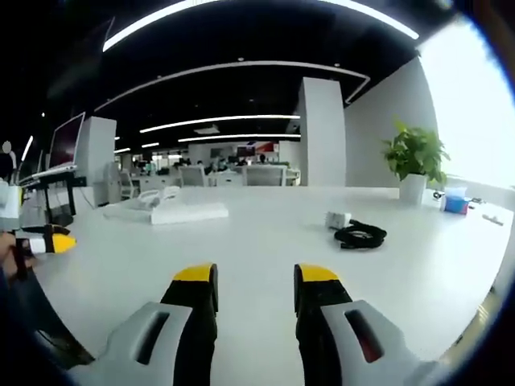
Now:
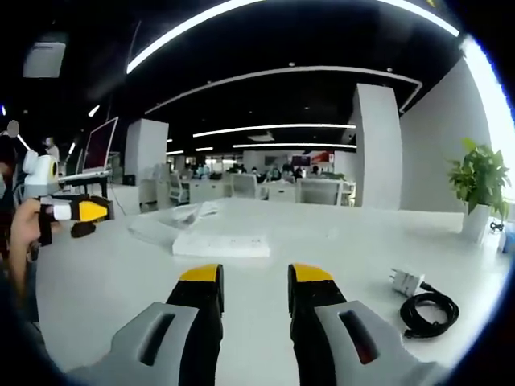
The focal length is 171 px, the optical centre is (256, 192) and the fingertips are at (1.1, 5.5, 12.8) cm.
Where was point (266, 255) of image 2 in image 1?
[224, 215]
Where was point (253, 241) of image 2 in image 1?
[215, 206]
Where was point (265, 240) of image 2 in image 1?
[223, 206]
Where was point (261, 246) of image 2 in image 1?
[220, 208]
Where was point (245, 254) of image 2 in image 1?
[208, 216]
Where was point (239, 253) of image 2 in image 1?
[204, 216]
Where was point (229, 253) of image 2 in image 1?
[197, 217]
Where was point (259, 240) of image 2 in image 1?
[219, 205]
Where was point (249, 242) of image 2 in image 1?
[211, 207]
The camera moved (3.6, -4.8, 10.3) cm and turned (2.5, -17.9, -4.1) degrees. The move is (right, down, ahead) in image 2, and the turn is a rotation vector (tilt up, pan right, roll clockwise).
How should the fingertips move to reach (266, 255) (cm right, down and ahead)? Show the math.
Match in image 1: (224, 215)
Lens distortion: small
Without the rotation = (224, 215) rotated by (-2.5, 17.9, 4.1) degrees = (276, 222)
Shift in y = 222 − 255 = -33 px
Pixels from centre = 222 − 192 = 30 px
Depth = (focal length × move down − pixels from centre × move ahead) ÷ shift = (171 × (-4.8) − 30 × 10.3) ÷ (-33) = (-820.8 − 309) ÷ (-33) = -1129.8 ÷ (-33) = 34.2 cm
Right of the camera ≈ 2.1 cm
Down from the camera ≈ 13.1 cm
Offset = (right, down, depth) − fingertips = (2.1, 13.1, 34.2) − (1.1, 5.5, 12.8) = (1.0, 7.6, 21.4) cm
Between the fingers? no
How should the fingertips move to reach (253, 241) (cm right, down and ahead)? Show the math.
Match in image 1: (215, 206)
Lens distortion: small
Without the rotation = (215, 206) rotated by (-2.5, 17.9, 4.1) degrees = (268, 212)
Shift in y = 212 − 241 = -29 px
Pixels from centre = 212 − 192 = 20 px
Depth = (focal length × move down − pixels from centre × move ahead) ÷ shift = (171 × (-4.8) − 20 × 10.3) ÷ (-29) = (-820.8 − 206) ÷ (-29) = -1026.8 ÷ (-29) = 35.4 cm
Right of the camera ≈ -0.5 cm
Down from the camera ≈ 10.5 cm
Offset = (right, down, depth) − fingertips = (-0.5, 10.5, 35.4) − (1.1, 5.5, 12.8) = (-1.6, 5.0, 22.6) cm
Between the fingers? no
